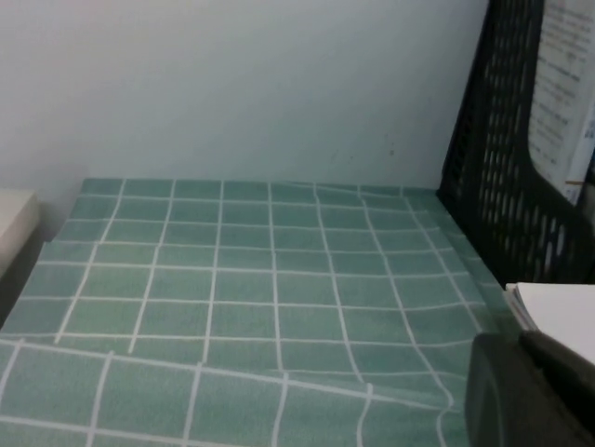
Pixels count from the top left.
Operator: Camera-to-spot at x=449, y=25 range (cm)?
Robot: 54.3 centimetres
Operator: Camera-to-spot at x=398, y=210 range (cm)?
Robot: 57.5 centimetres
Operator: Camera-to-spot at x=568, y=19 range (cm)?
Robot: 40.8 centimetres
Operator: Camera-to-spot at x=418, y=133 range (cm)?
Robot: 59.3 centimetres
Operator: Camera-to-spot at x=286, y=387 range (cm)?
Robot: 31.9 centimetres
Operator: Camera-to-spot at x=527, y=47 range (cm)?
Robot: 46.3 centimetres
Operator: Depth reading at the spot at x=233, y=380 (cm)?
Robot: 31.6 centimetres
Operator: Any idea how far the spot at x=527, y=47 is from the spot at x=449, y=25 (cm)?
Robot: 10.1 centimetres
